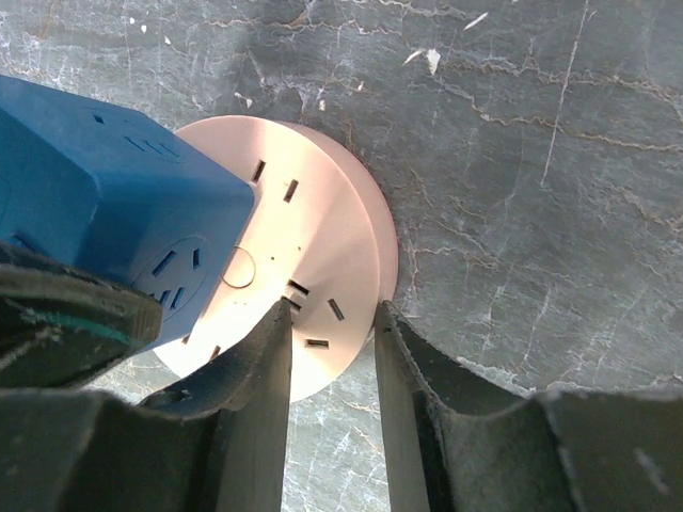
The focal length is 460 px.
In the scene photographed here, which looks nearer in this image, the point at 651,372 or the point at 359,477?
the point at 651,372

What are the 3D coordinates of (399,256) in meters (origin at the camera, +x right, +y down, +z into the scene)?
(0.021, 0.000, 0.168)

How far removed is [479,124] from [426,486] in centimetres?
12.2

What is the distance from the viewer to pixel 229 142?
0.150 meters

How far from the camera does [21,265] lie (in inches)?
3.09

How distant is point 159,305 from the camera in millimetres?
120

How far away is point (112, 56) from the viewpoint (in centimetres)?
20.2

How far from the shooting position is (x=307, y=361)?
0.501 ft

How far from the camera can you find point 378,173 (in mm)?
167

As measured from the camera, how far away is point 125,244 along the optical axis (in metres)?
0.105

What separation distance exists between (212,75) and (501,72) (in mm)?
111

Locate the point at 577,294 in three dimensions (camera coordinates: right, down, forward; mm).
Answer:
(77, 13, 149)

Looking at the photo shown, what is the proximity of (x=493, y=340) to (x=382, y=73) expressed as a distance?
0.101 meters

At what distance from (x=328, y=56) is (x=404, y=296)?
0.092m

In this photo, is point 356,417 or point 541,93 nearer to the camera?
point 541,93

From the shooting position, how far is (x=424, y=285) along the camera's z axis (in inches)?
6.55
